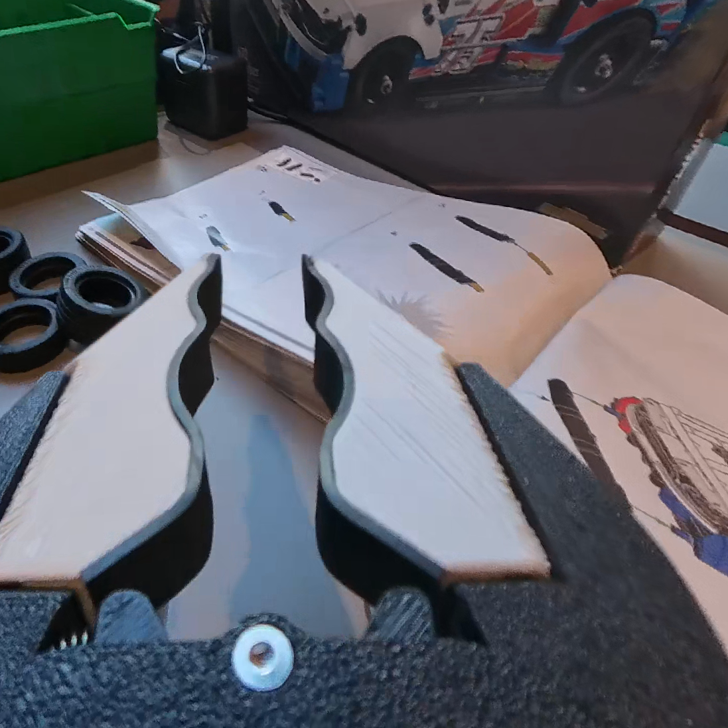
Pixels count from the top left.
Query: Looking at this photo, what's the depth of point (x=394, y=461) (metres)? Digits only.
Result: 0.081
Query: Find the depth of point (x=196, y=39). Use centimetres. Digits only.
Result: 42.8
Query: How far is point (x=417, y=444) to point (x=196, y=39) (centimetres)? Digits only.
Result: 48.1
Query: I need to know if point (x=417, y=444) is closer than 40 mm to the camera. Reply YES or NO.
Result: NO
